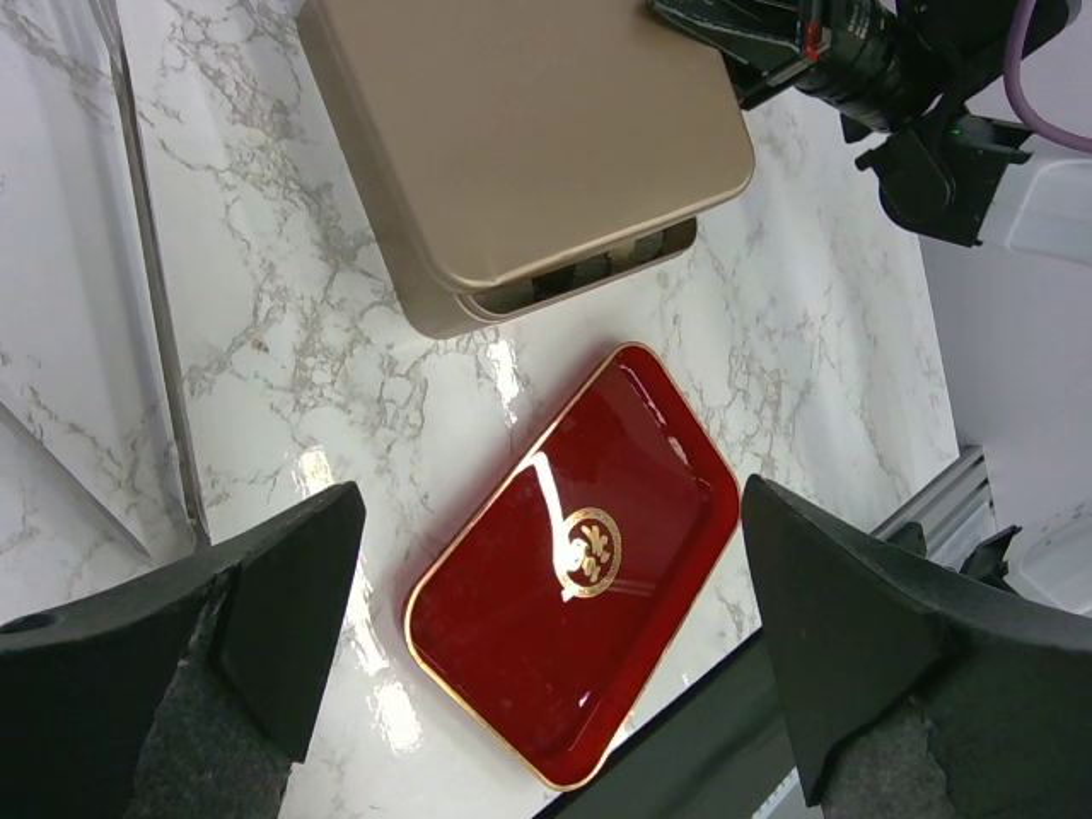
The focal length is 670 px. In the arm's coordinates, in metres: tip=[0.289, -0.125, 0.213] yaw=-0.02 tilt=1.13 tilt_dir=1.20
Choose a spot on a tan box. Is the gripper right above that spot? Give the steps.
Tan box: pixel (536, 145)
Where the gripper would land: (296, 498)
Gap right in the image: about 0.076 m
Gap up in the image: about 0.161 m
Image right, in the arm's axes = (cos(yaw), sin(yaw)) = (cos(-0.02), sin(-0.02)) = (1.000, -0.020)
Image up, in the arm's axes = (-sin(yaw), cos(yaw)) = (0.020, 1.000)
Move = gap right * image right + gap up * image up = 0.076 * (1.000, -0.020) + 0.161 * (0.020, 1.000) = (0.079, 0.159) m
Target = tip + move = (0.289, -0.125) + (0.079, 0.159) = (0.368, 0.034) m
Length of the move = sqrt(0.079^2 + 0.159^2) = 0.178 m
Lined up (within 0.02 m)? 0.178 >= 0.02, so no
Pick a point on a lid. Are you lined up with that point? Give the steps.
Lid: pixel (543, 618)
Where the gripper would land: (296, 498)
Gap right in the image: about 0.146 m
Gap up in the image: about -0.070 m
Image right, in the arm's axes = (cos(yaw), sin(yaw)) = (cos(-0.02), sin(-0.02)) = (1.000, -0.020)
Image up, in the arm's axes = (-sin(yaw), cos(yaw)) = (0.020, 1.000)
Move = gap right * image right + gap up * image up = 0.146 * (1.000, -0.020) + (-0.070) * (0.020, 1.000) = (0.145, -0.073) m
Target = tip + move = (0.289, -0.125) + (0.145, -0.073) = (0.434, -0.198) m
Length of the move = sqrt(0.145^2 + (-0.073)^2) = 0.162 m
Lined up (within 0.02 m)? 0.162 >= 0.02, so no
